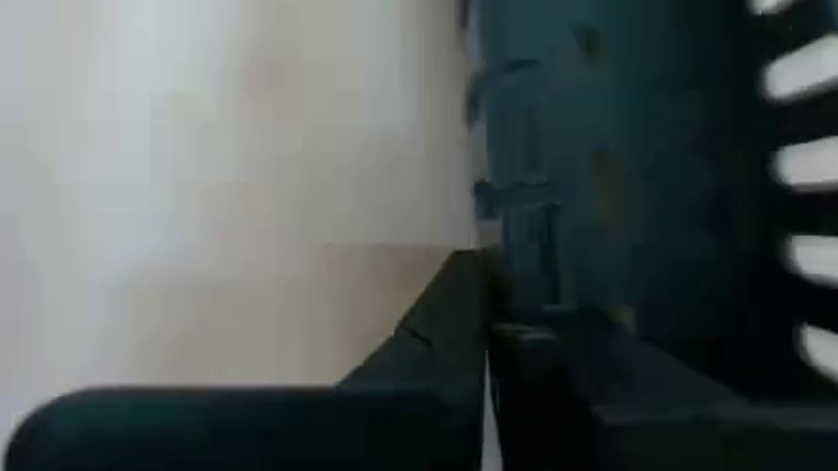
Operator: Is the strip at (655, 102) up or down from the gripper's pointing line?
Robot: Up.
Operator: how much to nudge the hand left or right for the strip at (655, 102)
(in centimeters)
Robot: 3.2 cm right.
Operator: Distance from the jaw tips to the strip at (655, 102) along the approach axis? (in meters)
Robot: 0.017 m.
